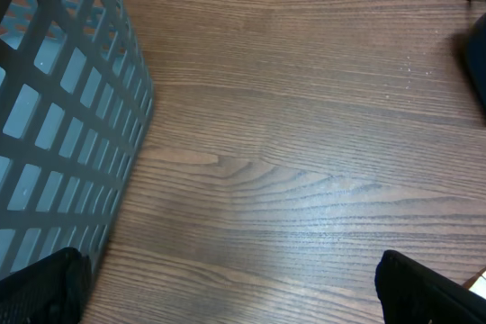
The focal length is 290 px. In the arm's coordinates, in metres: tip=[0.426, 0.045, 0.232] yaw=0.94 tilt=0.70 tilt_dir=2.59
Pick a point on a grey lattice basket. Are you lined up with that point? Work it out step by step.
Grey lattice basket: at (45, 90)
Where the gripper would land if it went straight down: (237, 244)
Offset right in the picture ≈ -0.104 m
Offset up in the picture ≈ 0.088 m
Picture right, in the arm's axes = (cos(yaw), sin(yaw)) = (cos(0.94), sin(0.94)) = (0.590, 0.808)
Picture up, in the arm's axes = (-sin(yaw), cos(yaw)) = (-0.808, 0.590)
Move = offset right × picture right + offset up × picture up = -0.104 × (0.590, 0.808) + 0.088 × (-0.808, 0.590) = (-0.132, -0.032) m
Target = tip + move = (0.426, 0.045) + (-0.132, -0.032) = (0.294, 0.013) m
Length of the move = √((-0.132)² + (-0.032)²) = 0.136 m
Lined up (within 0.02 m)? 0.136 ≥ 0.02, so no
